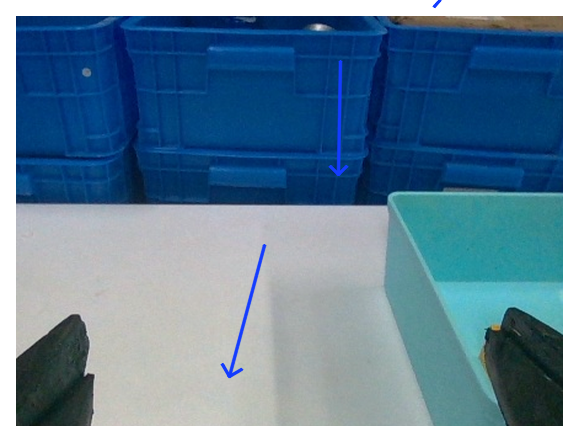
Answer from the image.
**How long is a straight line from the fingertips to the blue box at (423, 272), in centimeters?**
28.3 centimetres.

